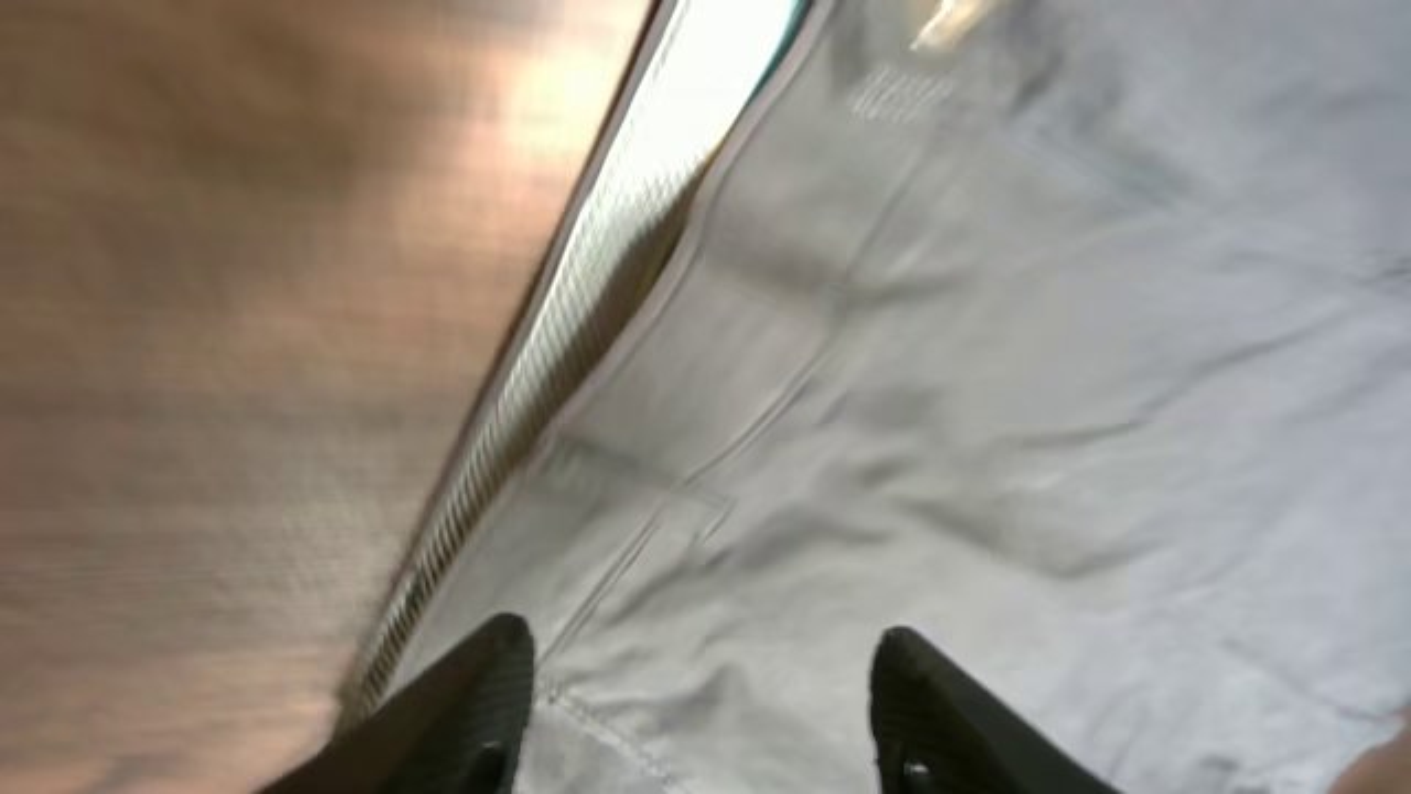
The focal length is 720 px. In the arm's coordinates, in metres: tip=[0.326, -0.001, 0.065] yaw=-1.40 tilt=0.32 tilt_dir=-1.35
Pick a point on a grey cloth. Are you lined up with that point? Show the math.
Grey cloth: pixel (993, 406)
Going straight down, the gripper lands at: (599, 409)
Offset right in the image ≈ 0.110 m
Offset up in the image ≈ -0.015 m
Image right, in the arm's axes = (cos(yaw), sin(yaw)) = (cos(-1.40), sin(-1.40)) = (0.170, -0.985)
Image up, in the arm's axes = (-sin(yaw), cos(yaw)) = (0.985, 0.170)
Move = offset right * image right + offset up * image up = 0.110 * (0.170, -0.985) + (-0.015) * (0.985, 0.170) = (0.004, -0.111) m
Target = tip + move = (0.326, -0.001) + (0.004, -0.111) = (0.330, -0.112) m
Distance to move = sqrt(0.004^2 + (-0.111)^2) = 0.111 m
Lined up (within 0.02 m)? 0.111 >= 0.02, so no
